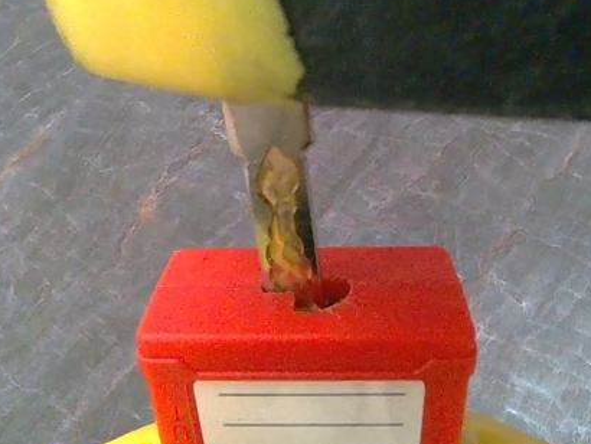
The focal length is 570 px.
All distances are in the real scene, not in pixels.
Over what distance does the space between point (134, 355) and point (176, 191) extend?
9.4 cm

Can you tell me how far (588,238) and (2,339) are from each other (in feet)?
0.95

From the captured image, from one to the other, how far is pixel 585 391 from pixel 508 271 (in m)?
0.06

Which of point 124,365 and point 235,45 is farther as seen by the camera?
point 124,365

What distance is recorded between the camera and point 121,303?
28.3 cm

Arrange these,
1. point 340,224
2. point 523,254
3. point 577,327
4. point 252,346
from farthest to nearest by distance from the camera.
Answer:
point 340,224 > point 523,254 > point 577,327 > point 252,346

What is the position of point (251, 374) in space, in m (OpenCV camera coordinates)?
(-0.005, 0.017, 0.064)

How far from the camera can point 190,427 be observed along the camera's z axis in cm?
6.8

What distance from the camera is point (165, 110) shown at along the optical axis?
35.3 cm

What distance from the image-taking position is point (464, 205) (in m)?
0.28

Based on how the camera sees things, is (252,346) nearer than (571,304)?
Yes

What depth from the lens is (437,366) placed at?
0.06m

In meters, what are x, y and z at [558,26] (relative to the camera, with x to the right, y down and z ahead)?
(0.013, -0.010, 0.028)

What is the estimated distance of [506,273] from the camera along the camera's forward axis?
0.26 metres

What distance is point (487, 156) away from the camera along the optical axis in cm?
29.5

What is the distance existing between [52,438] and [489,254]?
0.22 meters

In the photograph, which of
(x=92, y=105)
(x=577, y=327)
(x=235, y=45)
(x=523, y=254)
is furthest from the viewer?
(x=92, y=105)

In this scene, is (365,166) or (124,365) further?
(365,166)

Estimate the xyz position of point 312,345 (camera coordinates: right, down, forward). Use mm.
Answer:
(2, 14, 63)

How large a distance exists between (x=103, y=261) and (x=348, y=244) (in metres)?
0.13

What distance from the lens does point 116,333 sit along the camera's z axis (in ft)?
0.90

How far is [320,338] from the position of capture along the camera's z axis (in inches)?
2.46

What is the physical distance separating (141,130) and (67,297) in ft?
0.37
